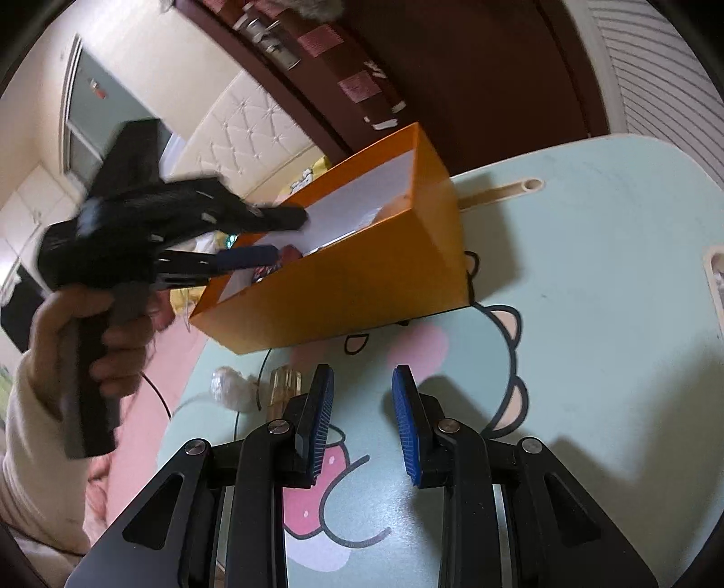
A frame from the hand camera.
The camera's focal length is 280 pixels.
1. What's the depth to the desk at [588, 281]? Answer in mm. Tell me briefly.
The desk at [588, 281] sits 102 millimetres from the camera.
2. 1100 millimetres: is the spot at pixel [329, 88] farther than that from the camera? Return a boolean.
false
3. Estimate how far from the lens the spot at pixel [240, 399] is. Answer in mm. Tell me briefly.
Relative to the camera, the spot at pixel [240, 399] sits at a depth of 202 millimetres.
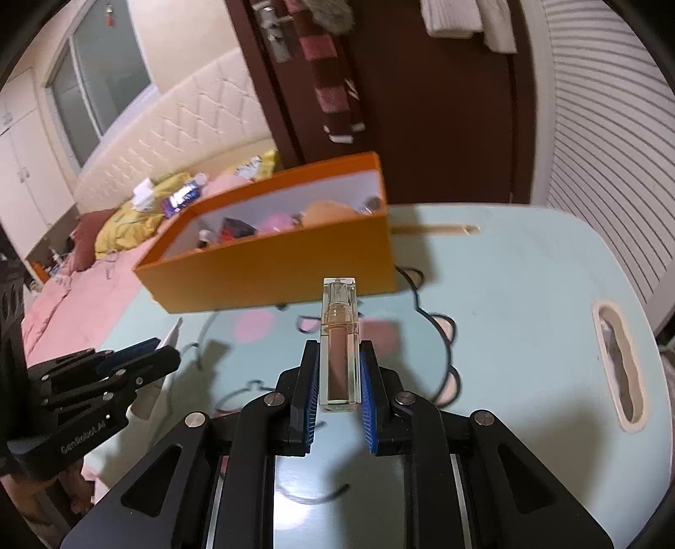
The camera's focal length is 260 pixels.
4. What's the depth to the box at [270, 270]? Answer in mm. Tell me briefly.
The box at [270, 270] sits 180 millimetres from the camera.
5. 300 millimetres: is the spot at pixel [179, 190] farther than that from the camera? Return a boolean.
true
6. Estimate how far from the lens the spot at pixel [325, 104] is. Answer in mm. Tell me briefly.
Relative to the camera, the spot at pixel [325, 104] sits at a depth of 544 millimetres.
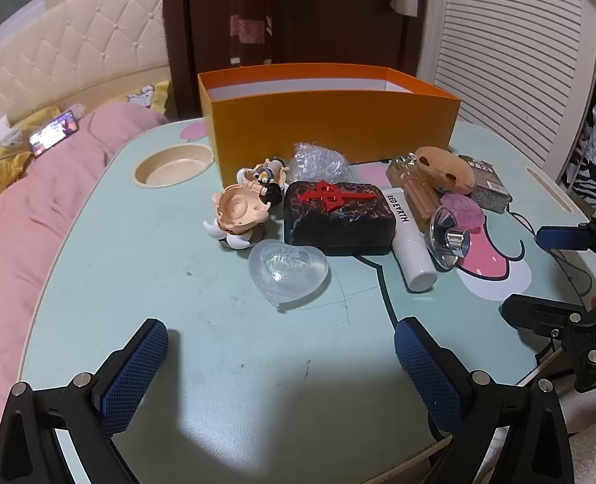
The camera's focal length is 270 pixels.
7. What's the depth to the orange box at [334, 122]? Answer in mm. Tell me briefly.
The orange box at [334, 122] sits 184 millimetres from the camera.
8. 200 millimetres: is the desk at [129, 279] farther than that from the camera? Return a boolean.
false
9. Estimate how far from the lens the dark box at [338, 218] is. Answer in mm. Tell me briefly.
Relative to the camera, the dark box at [338, 218] sits at a depth of 131 millimetres.
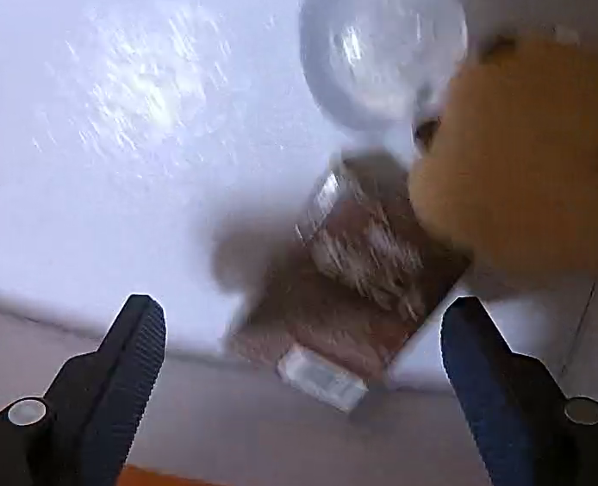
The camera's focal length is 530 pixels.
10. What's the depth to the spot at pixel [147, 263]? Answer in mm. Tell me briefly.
The spot at pixel [147, 263] sits 144 millimetres from the camera.
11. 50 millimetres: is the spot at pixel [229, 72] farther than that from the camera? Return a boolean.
true
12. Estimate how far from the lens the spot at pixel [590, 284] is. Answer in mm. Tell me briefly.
Relative to the camera, the spot at pixel [590, 284] sits at a depth of 132 millimetres.
